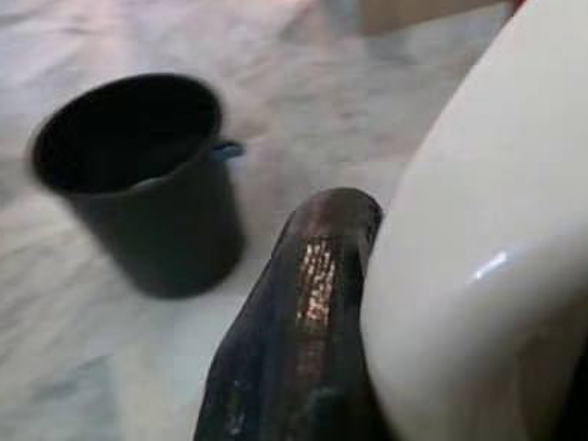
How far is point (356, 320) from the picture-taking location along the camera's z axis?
0.065 meters

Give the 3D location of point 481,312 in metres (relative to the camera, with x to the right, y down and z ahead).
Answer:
(0.020, 0.010, 0.063)

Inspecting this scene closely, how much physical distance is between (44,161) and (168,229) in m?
0.208

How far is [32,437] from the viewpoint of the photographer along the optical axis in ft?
3.021

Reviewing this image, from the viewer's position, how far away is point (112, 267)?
3.676 feet

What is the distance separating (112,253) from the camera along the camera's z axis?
971mm

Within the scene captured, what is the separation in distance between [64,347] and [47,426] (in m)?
0.130

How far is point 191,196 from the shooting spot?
887 mm

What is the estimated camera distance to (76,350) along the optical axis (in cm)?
100.3

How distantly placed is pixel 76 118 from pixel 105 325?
0.329 meters

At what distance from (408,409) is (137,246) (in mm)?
895

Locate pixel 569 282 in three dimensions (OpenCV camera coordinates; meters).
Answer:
(0.029, 0.007, 0.063)

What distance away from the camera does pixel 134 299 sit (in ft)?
3.463

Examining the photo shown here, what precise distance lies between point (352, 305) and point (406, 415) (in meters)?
0.013

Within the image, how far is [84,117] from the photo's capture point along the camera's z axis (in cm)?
101.3

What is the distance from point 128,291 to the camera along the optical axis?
3.516 ft

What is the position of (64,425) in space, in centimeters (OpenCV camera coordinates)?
(-32.6, 29.4, 92.2)
